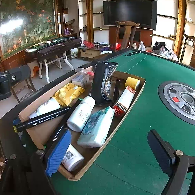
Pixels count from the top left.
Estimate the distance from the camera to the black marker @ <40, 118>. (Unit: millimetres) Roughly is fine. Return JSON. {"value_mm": 181}
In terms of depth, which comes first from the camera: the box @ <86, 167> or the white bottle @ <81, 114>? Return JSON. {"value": "box"}
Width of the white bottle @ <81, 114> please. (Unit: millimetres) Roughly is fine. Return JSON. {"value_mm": 32}
